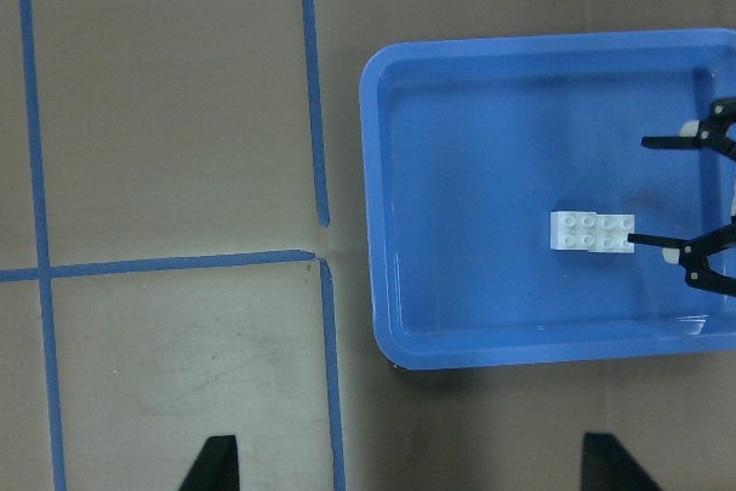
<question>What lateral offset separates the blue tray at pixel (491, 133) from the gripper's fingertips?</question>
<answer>Right: 0.091 meters</answer>
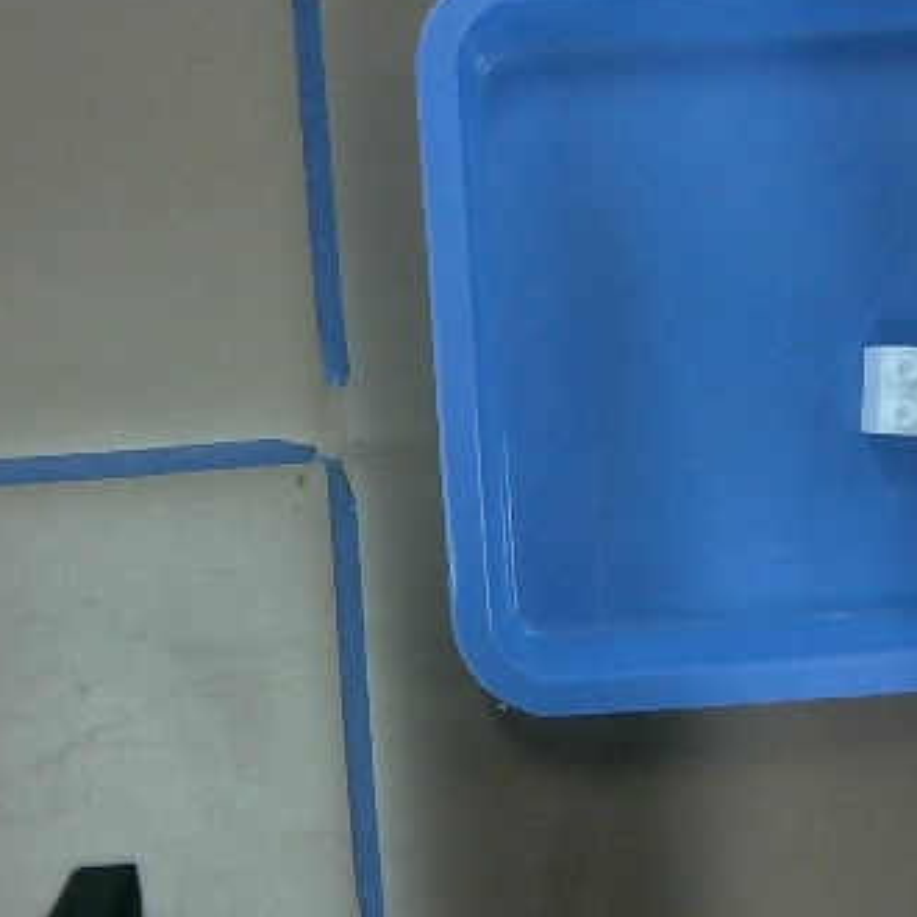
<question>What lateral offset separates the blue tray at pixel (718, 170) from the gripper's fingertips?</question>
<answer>Right: 0.088 meters</answer>
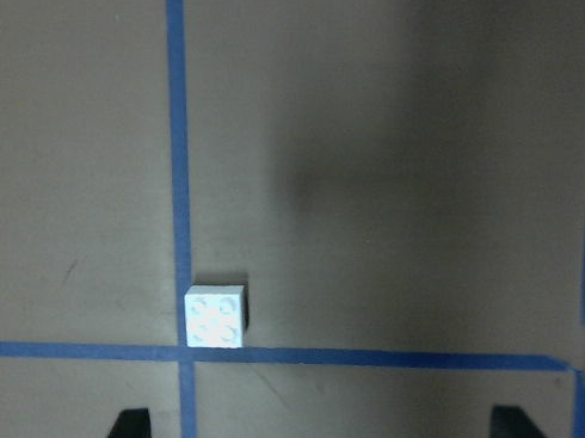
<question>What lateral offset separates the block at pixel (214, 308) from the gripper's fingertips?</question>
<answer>Left: 0.052 meters</answer>
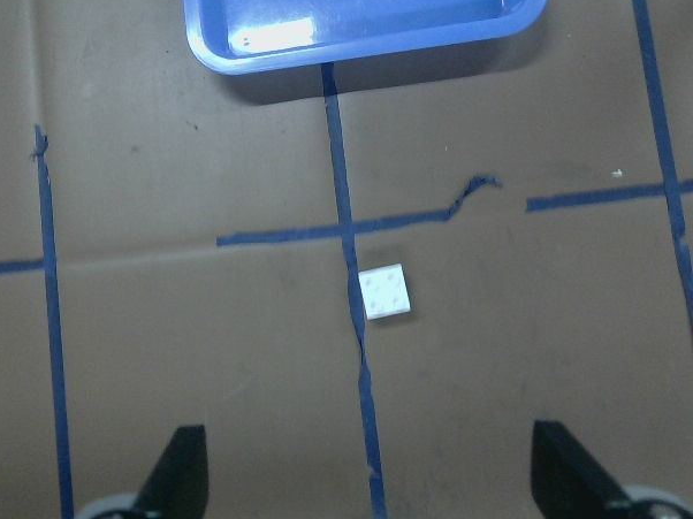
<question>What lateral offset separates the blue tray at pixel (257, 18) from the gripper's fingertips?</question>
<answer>Left: 0.069 meters</answer>
